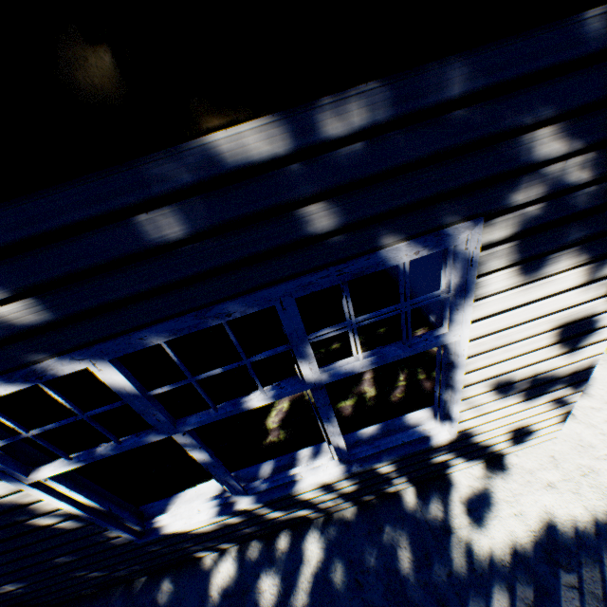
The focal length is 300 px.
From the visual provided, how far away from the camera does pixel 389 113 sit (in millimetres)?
1063

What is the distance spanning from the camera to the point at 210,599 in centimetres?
285

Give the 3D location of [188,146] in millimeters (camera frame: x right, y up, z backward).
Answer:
(-380, 518, -1002)

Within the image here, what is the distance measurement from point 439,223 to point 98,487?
3021mm

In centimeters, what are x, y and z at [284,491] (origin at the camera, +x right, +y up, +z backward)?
(-17, -161, -260)

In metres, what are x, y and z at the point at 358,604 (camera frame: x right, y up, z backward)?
(0.46, -2.56, -2.58)

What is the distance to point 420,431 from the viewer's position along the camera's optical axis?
2656 mm

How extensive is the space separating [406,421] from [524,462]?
53.9 inches

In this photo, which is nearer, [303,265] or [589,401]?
[303,265]

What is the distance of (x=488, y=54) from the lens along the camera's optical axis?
1.02 meters

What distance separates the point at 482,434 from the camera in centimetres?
275

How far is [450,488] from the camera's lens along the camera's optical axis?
120 inches

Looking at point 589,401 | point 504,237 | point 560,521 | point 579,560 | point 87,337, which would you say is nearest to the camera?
point 87,337

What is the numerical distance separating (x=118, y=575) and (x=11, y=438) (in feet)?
7.72

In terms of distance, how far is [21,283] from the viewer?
1.15 meters

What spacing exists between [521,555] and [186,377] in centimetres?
470

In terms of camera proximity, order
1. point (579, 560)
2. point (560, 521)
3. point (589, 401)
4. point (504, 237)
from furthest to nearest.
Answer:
point (589, 401) → point (560, 521) → point (579, 560) → point (504, 237)

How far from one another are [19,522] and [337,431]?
90.0 inches

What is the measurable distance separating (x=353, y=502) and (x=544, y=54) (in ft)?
11.6

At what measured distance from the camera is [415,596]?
2.54 metres

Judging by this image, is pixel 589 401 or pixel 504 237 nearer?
pixel 504 237

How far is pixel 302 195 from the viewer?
1.17 meters
